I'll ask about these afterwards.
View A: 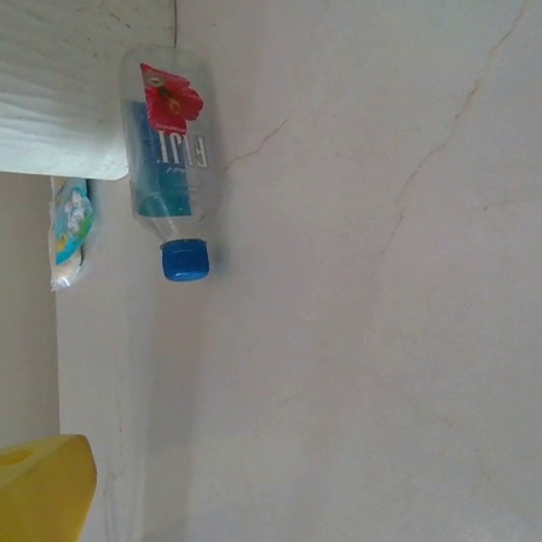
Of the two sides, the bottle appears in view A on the left.
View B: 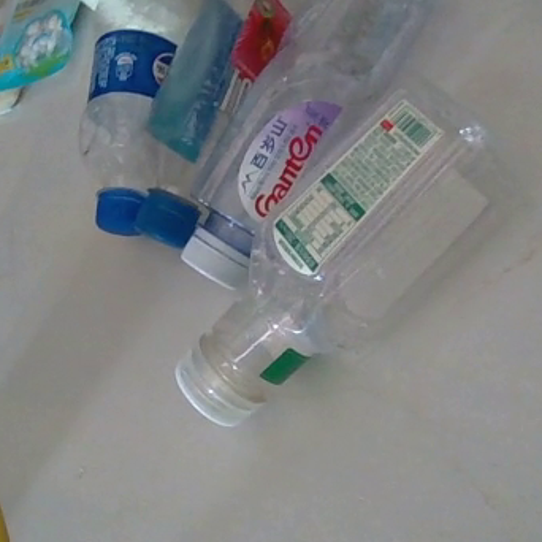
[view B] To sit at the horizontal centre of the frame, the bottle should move left.
